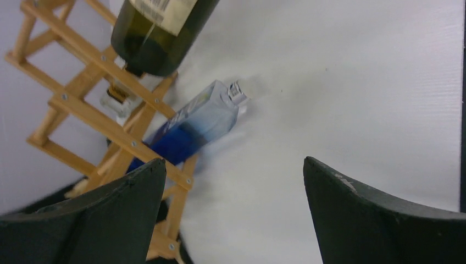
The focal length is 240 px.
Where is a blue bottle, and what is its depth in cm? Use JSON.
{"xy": [204, 120], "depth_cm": 34.1}
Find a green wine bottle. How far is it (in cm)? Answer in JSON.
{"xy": [159, 25], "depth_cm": 21.4}
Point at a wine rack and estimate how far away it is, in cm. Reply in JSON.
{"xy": [67, 103], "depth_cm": 30.1}
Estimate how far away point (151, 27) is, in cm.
21.7
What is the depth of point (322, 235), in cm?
11.7
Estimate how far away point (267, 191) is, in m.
0.402
